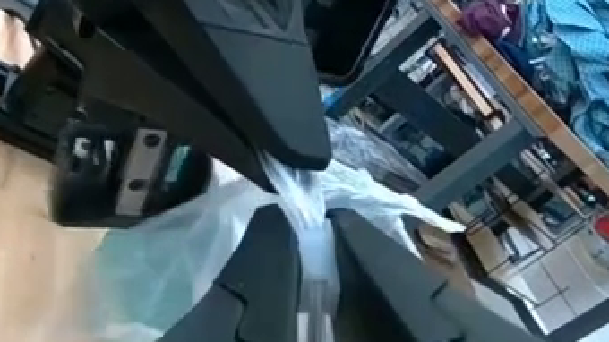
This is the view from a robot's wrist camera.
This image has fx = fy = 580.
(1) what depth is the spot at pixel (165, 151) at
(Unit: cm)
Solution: 19.6 cm
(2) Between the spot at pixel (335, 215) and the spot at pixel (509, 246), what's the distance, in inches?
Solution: 93.9 in
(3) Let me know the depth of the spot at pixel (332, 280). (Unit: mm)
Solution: 92 mm
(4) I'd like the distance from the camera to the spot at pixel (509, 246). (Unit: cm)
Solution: 233.9 cm
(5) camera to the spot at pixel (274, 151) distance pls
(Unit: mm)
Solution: 122 mm
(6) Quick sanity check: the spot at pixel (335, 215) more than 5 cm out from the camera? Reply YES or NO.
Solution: YES
